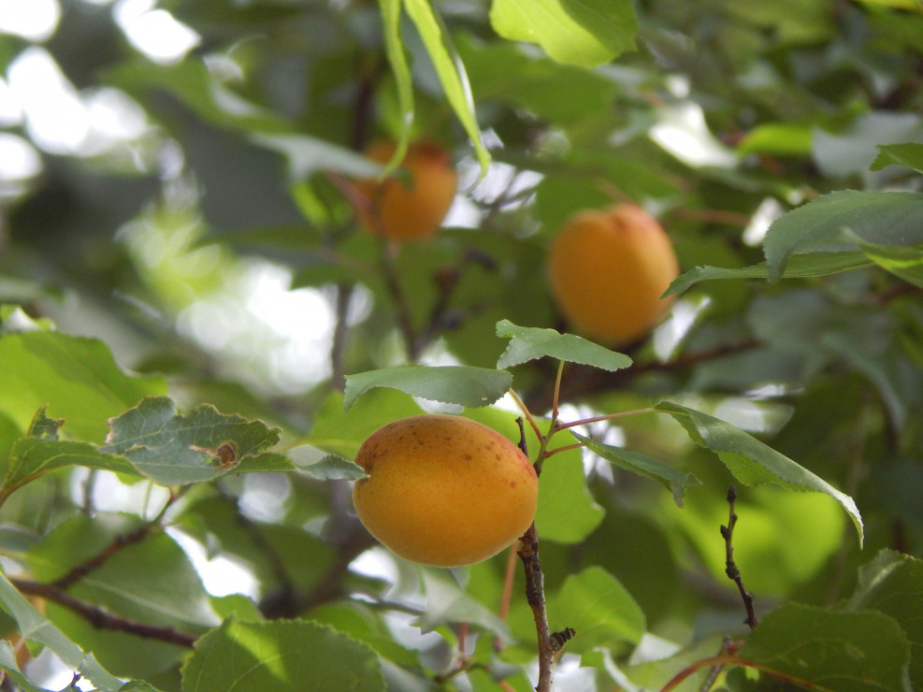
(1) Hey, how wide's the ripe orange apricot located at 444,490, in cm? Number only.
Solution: 4.2
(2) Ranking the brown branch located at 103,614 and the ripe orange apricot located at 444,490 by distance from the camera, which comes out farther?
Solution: brown branch
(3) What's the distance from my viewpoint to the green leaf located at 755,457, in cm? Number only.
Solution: 32.6
